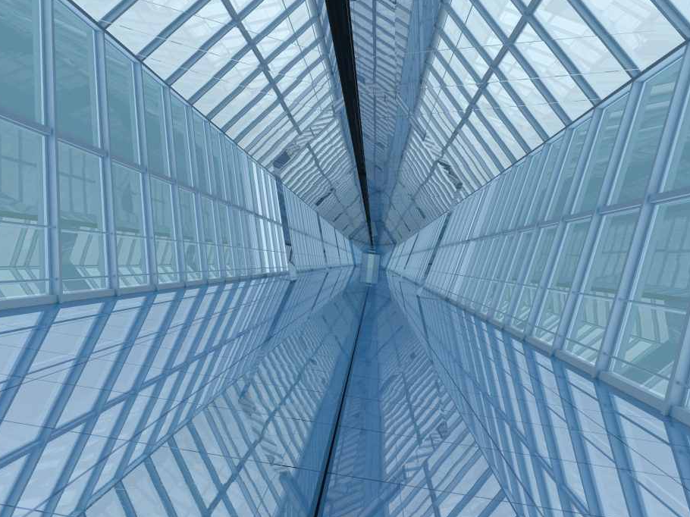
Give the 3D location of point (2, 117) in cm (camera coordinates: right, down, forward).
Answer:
(-428, -168, 779)

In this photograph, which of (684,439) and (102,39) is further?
(102,39)

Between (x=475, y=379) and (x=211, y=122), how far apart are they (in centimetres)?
1412

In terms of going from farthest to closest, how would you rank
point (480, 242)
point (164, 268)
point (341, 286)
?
point (164, 268), point (341, 286), point (480, 242)

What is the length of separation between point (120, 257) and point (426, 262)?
20.0 m

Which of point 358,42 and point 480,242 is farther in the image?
point 480,242

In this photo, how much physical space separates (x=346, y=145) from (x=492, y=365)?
8053 mm

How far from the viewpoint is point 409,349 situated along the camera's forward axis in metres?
9.08

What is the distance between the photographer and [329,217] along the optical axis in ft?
193

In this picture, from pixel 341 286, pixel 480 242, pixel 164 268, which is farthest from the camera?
pixel 164 268

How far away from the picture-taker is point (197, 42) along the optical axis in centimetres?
978

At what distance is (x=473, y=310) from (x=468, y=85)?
9.98m

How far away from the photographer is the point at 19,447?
335 cm

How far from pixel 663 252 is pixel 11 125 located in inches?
1329

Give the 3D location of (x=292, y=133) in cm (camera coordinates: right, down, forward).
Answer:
(-135, -308, 1635)

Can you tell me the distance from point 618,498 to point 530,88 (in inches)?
316

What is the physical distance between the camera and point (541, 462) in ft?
14.4

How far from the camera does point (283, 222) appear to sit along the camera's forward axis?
2587 centimetres

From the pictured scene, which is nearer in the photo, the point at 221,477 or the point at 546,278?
the point at 221,477

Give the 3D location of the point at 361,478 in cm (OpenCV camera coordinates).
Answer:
(8, 101, 362)

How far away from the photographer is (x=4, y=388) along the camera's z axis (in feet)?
14.2

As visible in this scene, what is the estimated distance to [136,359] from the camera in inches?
230

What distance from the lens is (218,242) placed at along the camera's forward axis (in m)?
19.0
